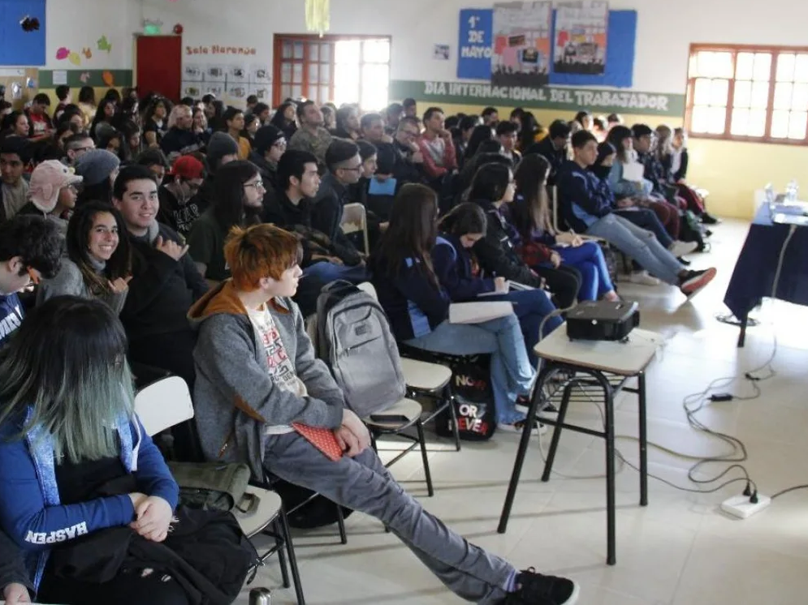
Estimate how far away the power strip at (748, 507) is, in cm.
346.3
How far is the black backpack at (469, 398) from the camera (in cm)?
402.3
